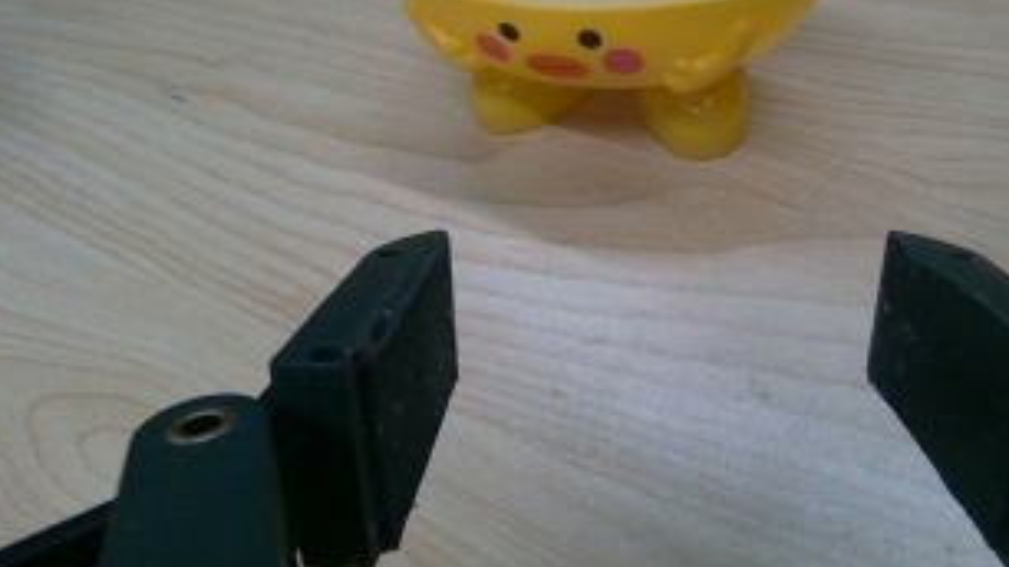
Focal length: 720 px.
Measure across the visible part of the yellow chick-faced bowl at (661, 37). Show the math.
Actual size ≈ 10.4 cm
Edges: (407, 9), (809, 9)
Size in the image = 809 − 407 = 402 px
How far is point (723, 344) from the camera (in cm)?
17.0
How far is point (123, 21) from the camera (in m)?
0.303
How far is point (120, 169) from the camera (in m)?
0.241
